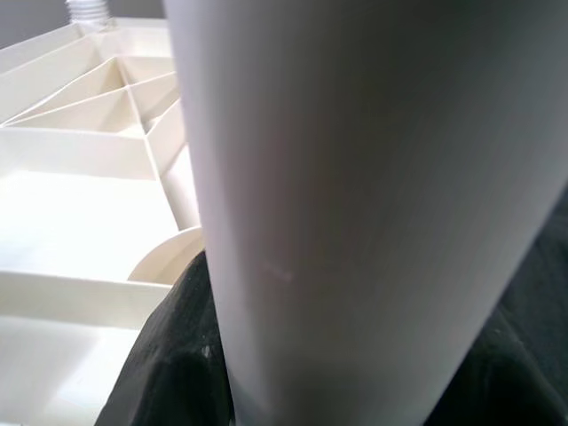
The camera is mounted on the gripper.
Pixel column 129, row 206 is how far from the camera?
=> 214 millimetres.
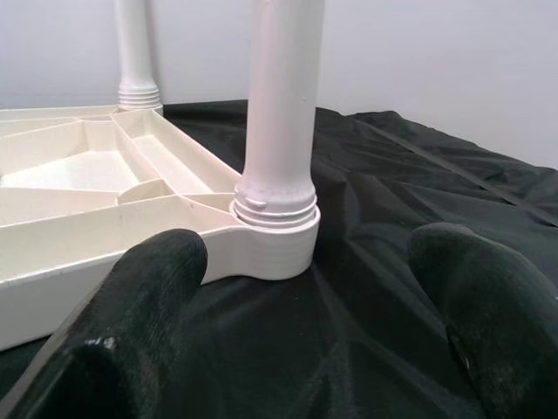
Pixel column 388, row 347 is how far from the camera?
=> 147 millimetres.
